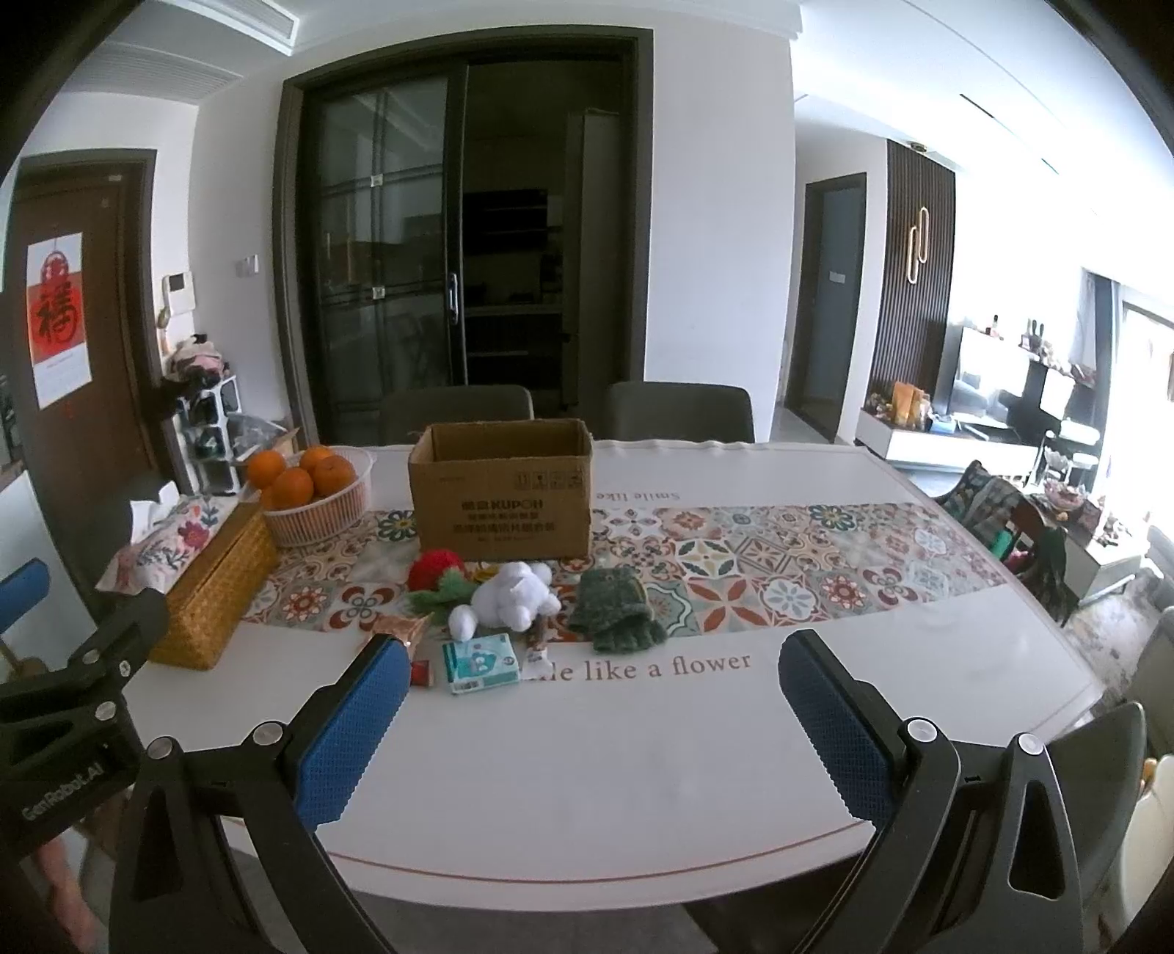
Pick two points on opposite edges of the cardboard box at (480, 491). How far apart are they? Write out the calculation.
Real size ≈ 22.7 cm
Edge pixels: (413, 494), (590, 487)
Size in the image = √((590 − 413)² + (494 − 487)²) = 177 px
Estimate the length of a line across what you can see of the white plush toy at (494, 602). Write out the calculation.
Real size ≈ 10.9 cm
Edge pixels: (449, 615), (548, 587)
Size in the image = √((548 − 449)² + (615 − 587)²) = 103 px
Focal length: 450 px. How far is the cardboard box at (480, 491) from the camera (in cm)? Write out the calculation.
Distance from the camera = focal length × real size / size in the image = 450 × 22.7 / 177 = 57.7 cm
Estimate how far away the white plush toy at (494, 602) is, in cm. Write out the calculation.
Distance from the camera = focal length × real size / size in the image = 450 × 10.9 / 103 = 47.6 cm
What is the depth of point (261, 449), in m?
1.58
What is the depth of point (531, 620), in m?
0.47
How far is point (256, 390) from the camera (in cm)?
162.8
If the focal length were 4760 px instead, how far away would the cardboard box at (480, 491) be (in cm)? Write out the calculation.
Distance from the camera = focal length × real size / size in the image = 4760 × 22.7 / 177 = 610.5 cm
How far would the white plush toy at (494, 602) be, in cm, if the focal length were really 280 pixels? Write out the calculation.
Distance from the camera = focal length × real size / size in the image = 280 × 10.9 / 103 = 29.6 cm
